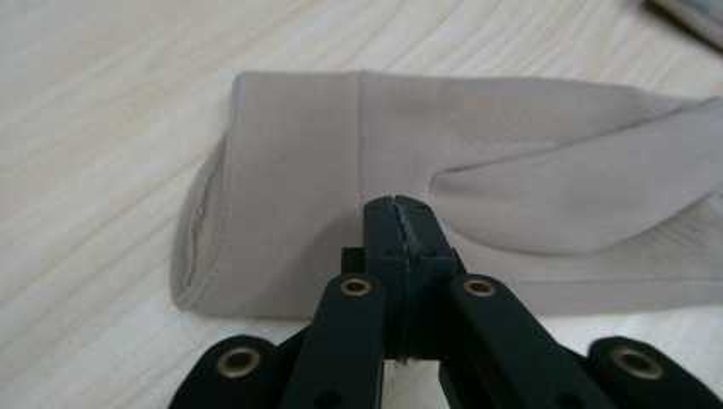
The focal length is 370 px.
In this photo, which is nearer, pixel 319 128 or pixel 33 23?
pixel 319 128

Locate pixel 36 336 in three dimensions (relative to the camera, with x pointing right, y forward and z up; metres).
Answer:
(-0.097, 0.110, -0.040)

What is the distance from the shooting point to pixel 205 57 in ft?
0.510

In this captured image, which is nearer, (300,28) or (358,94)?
(358,94)

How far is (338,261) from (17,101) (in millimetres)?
146

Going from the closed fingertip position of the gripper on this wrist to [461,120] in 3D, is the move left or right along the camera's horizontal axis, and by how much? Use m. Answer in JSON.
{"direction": "right", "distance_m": 0.026}

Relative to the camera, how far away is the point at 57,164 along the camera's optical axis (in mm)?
133

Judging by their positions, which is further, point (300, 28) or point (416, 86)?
point (300, 28)

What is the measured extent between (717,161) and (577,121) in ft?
0.152

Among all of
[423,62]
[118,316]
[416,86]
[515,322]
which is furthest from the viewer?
[423,62]

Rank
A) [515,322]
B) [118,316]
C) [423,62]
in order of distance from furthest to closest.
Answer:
[423,62]
[118,316]
[515,322]

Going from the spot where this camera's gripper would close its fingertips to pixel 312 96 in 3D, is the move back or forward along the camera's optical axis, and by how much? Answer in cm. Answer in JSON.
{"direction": "forward", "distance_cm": 1.8}

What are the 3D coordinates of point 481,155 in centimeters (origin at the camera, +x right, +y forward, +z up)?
(4.3, 12.9, 1.7)

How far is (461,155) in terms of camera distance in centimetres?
12.9

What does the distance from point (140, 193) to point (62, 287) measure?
0.122 feet

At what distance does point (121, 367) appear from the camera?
0.107 meters

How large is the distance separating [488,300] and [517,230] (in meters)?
0.052

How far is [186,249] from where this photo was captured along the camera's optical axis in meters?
0.102

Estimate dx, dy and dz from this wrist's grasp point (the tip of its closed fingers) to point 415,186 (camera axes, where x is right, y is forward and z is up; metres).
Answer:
(0.007, 0.008, 0.012)

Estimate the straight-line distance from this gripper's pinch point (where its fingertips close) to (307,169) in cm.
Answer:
3.2

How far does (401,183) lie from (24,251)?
125 millimetres

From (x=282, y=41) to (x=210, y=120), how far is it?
48 mm

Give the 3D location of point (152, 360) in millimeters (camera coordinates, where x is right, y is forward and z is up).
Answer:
(-61, 108, -46)

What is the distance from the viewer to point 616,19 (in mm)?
173

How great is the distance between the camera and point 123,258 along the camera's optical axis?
120mm

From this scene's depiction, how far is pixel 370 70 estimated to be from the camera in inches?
5.88

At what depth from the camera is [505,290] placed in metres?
0.070
